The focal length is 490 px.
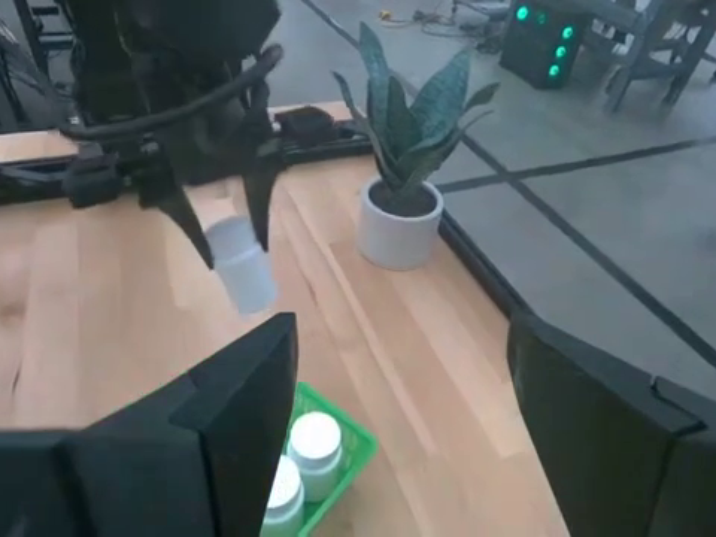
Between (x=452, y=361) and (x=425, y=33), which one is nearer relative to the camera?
(x=452, y=361)

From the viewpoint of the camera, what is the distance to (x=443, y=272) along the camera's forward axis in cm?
58.9

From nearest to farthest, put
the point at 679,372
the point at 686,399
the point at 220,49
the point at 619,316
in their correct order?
the point at 686,399, the point at 220,49, the point at 679,372, the point at 619,316

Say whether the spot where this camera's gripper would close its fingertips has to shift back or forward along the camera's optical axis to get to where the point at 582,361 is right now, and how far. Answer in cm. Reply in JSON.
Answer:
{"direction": "back", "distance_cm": 2.7}

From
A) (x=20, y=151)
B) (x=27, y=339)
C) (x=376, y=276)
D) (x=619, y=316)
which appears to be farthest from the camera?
(x=619, y=316)

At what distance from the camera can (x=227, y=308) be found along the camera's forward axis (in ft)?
1.693

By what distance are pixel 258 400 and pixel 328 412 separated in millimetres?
327

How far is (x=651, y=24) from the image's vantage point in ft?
9.831

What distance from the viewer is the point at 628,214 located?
7.512ft

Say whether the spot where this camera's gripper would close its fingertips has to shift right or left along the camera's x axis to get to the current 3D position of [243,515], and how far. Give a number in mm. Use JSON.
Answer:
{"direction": "left", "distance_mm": 27}

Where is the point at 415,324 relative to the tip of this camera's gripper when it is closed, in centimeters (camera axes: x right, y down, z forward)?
(5.2, 4.2, 41.4)

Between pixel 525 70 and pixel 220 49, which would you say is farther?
pixel 525 70

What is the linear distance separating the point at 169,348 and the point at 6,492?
18.55 inches

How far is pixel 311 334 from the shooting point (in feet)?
1.641

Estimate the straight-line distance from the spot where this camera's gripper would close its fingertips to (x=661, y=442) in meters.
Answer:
0.055

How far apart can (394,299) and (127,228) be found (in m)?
0.342

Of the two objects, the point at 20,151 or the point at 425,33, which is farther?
the point at 425,33

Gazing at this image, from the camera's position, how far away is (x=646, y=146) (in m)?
2.825

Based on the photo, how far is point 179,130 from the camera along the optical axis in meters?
0.277

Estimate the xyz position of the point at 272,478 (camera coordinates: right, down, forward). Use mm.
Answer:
(-15, 37, 86)

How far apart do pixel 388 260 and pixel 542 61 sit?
3335 millimetres

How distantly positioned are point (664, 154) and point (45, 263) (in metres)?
3.148

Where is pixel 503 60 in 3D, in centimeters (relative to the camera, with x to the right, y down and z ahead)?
(108.9, -155.7, 360.1)

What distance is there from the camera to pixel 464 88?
0.507 m

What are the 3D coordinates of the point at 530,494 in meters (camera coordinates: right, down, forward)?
(0.141, 0.185, 0.394)

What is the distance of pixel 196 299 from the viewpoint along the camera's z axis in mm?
524

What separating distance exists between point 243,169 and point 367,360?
0.246 metres
